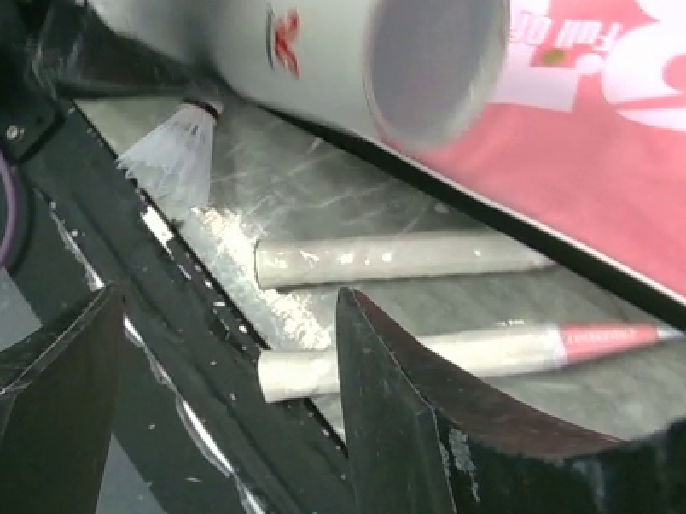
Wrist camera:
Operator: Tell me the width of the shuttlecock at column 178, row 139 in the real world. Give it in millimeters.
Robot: 61 millimeters
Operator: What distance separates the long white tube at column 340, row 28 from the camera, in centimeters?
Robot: 20.3 centimeters
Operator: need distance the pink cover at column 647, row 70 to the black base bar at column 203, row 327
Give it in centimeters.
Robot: 28.9 centimeters
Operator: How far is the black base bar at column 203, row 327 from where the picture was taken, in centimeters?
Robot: 43.4 centimeters
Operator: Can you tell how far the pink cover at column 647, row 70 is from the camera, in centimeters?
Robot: 33.6 centimeters
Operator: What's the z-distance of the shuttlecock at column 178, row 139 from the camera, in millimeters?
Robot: 466 millimeters
